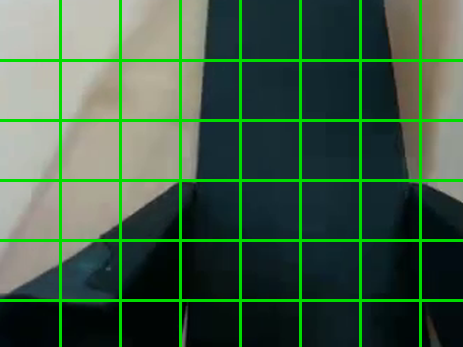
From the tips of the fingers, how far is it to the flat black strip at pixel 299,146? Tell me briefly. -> About 1.3 cm.
